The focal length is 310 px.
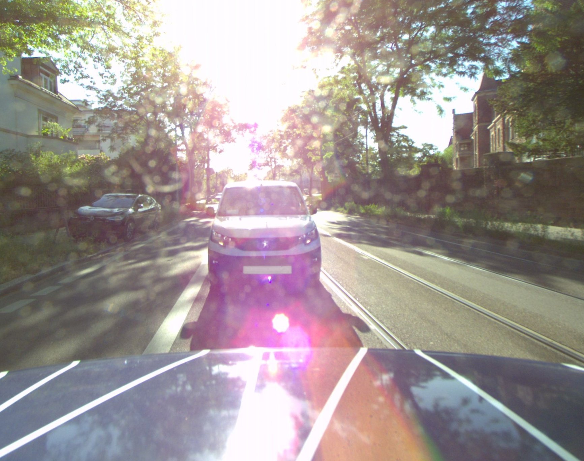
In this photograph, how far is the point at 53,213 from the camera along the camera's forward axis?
11.9 metres

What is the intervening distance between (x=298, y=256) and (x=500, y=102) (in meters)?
17.1

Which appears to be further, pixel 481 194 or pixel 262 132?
pixel 262 132

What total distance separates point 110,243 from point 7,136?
40.1ft

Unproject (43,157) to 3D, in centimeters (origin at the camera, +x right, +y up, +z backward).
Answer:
(-1402, 406, -1553)

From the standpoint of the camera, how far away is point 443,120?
17646mm

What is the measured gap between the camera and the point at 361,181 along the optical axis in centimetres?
2794

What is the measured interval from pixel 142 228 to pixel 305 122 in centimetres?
1761

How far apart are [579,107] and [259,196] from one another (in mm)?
14607

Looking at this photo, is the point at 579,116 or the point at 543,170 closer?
the point at 543,170

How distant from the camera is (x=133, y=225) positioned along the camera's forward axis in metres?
10.1

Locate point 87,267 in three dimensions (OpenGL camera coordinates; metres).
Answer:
(-5.08, -0.90, -7.20)

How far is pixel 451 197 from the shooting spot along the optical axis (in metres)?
16.4

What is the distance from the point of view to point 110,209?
10040 mm

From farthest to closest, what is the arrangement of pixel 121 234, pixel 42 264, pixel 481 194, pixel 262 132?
pixel 262 132, pixel 481 194, pixel 121 234, pixel 42 264

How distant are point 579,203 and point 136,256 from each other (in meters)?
13.5

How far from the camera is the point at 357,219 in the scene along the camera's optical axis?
17.7 metres

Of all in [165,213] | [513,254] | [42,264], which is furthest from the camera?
[165,213]

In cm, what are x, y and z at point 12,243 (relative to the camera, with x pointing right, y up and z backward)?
(-709, -34, -713)

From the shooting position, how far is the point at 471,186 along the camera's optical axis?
14858mm

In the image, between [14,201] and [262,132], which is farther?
[262,132]

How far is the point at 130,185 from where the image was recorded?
83.3 ft

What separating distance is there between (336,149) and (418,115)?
78.9 ft
